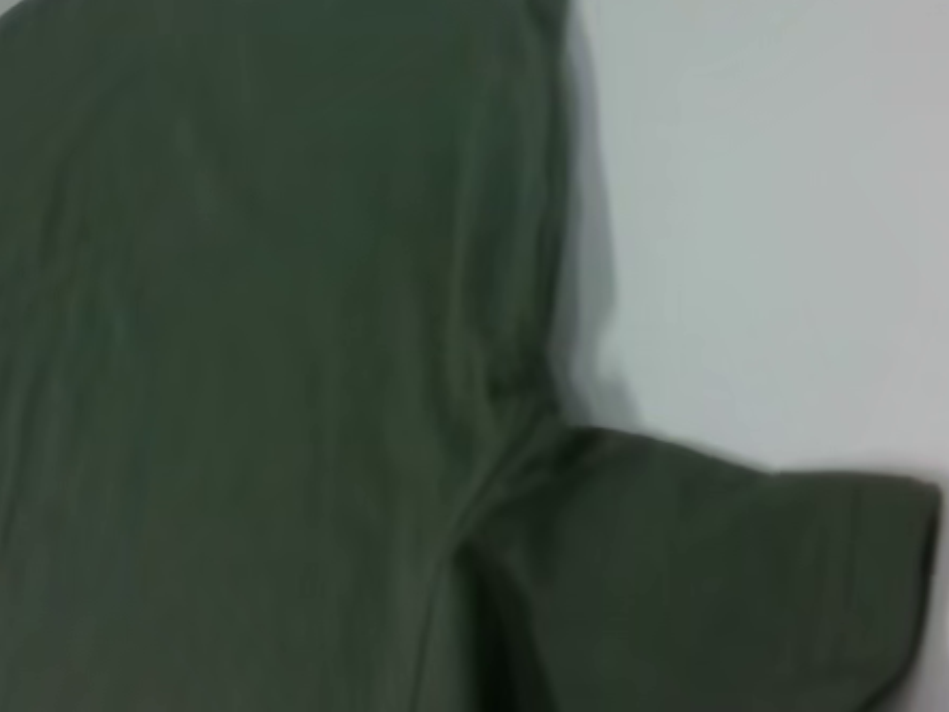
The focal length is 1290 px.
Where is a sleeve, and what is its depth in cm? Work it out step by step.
Location: (702, 610)
Opposite edges: (490, 594), (911, 660)
Apparent span = √((911 − 490)² + (660 − 594)²) = 426 px
True span ≈ 9.2 cm
Depth = focal length × true span / apparent span = 1290 × 9.2 / 426 = 27.9 cm
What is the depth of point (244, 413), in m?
0.406
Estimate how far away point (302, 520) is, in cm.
36.1
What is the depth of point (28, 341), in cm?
54.7
